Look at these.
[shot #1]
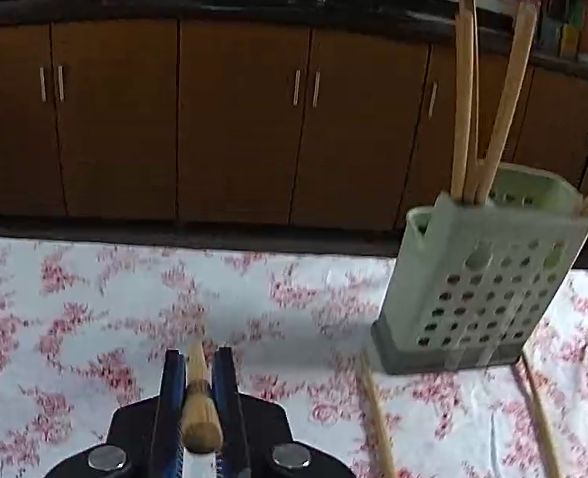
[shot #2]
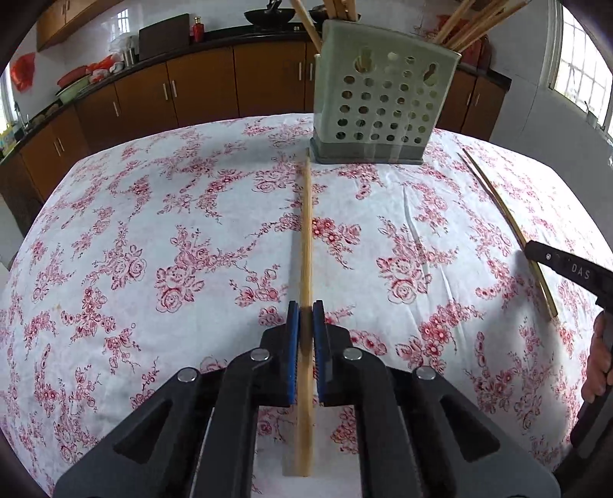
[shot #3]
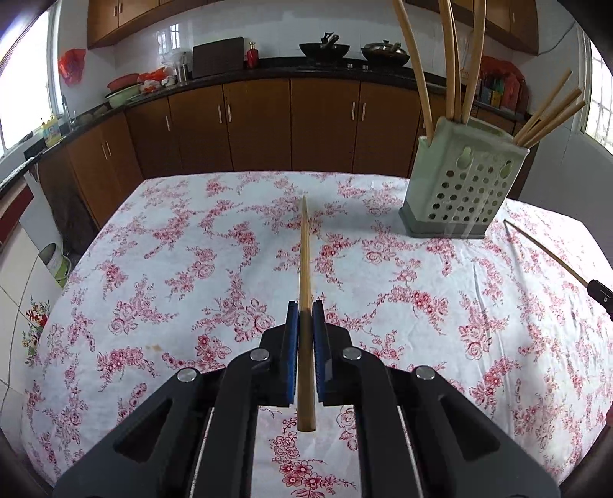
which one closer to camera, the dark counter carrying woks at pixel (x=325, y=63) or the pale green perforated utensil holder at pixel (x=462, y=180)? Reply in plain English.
The pale green perforated utensil holder, it seems.

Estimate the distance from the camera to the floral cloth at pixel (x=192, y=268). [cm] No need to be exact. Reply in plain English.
About 22 centimeters.

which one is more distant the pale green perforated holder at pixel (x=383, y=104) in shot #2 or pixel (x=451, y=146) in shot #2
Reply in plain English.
That's pixel (x=451, y=146) in shot #2.

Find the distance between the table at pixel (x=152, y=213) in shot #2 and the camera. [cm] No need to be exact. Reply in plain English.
Roughly 18 centimeters from the viewpoint.

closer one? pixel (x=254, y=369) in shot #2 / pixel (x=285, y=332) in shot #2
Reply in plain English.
pixel (x=254, y=369) in shot #2

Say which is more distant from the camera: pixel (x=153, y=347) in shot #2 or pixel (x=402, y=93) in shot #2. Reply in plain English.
The more distant is pixel (x=402, y=93) in shot #2.

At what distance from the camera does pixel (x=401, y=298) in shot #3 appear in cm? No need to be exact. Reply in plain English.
Pixel (x=401, y=298) in shot #3 sits about 20 centimeters away.

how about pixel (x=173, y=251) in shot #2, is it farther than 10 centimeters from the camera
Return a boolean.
true

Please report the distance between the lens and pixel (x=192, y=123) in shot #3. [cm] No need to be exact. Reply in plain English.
That's 120 centimeters.

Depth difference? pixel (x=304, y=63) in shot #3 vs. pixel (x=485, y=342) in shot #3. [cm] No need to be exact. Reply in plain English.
Approximately 118 centimeters.

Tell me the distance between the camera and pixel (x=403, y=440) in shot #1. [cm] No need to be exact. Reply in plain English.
About 29 centimeters from the camera.

